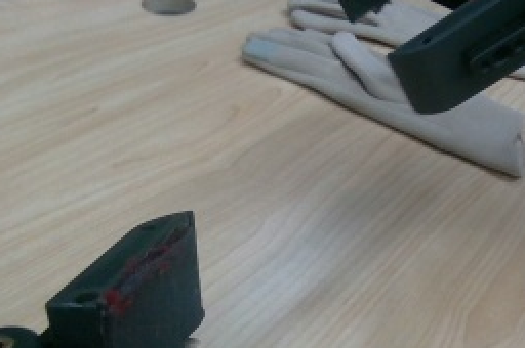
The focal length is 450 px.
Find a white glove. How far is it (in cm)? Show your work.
Pixel: (325, 62)
Endpoints: (265, 33), (523, 150)
Apparent span = √((523 − 265)² + (150 − 33)²) = 283 px
Physical span ≈ 22.8 cm
Distance from the camera = focal length × physical span / apparent span = 450 × 22.8 / 283 = 36.3 cm
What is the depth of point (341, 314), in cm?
22.4
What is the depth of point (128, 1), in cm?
41.3
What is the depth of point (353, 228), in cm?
26.3
